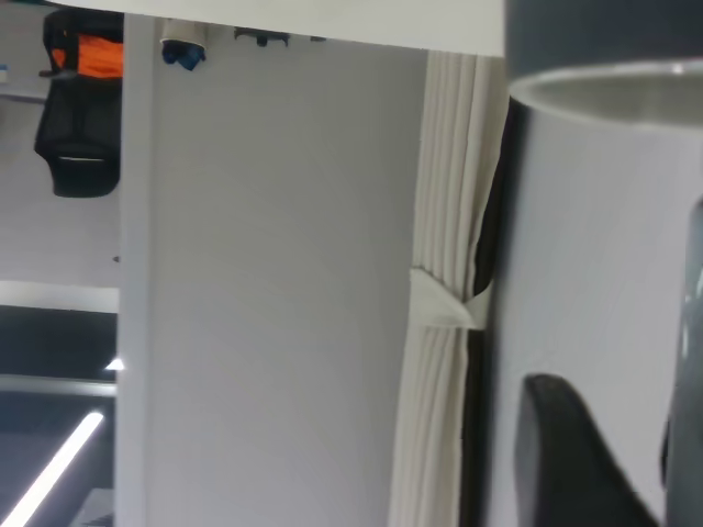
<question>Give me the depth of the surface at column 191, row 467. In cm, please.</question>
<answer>I'd say 149.1 centimetres.</answer>
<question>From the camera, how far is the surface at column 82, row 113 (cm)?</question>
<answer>Around 310.3 centimetres.</answer>
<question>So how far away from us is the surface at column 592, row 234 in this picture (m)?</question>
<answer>Around 0.866 metres.</answer>
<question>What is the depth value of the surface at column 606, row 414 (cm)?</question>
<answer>It's roughly 80.6 centimetres from the lens.</answer>
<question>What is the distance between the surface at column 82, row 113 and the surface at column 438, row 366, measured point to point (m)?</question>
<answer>They're about 2.497 metres apart.</answer>
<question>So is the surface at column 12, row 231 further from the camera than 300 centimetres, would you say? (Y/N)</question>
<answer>Y.</answer>
